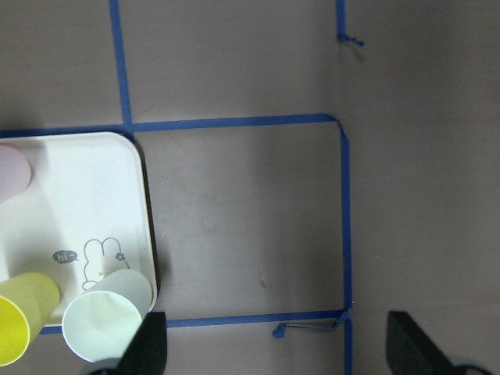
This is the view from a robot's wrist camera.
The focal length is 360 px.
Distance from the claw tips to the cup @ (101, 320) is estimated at 322 mm.
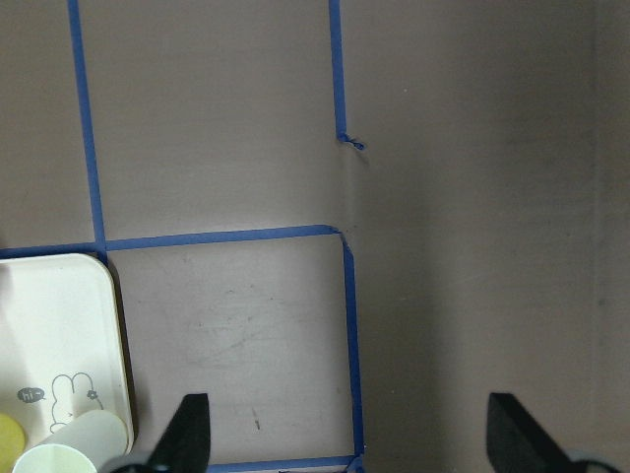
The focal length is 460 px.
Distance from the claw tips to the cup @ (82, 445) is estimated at 337 mm.
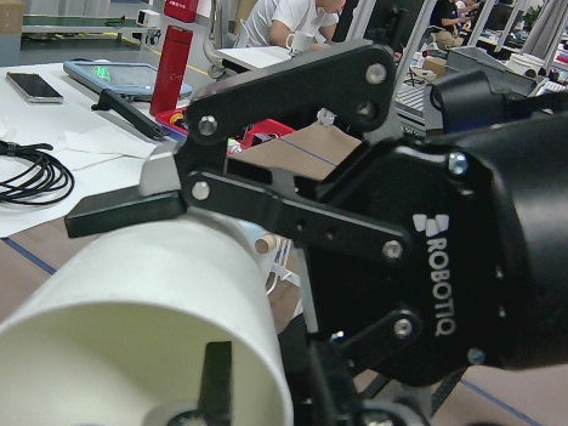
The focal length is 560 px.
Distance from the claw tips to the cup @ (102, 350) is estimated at 59 mm.
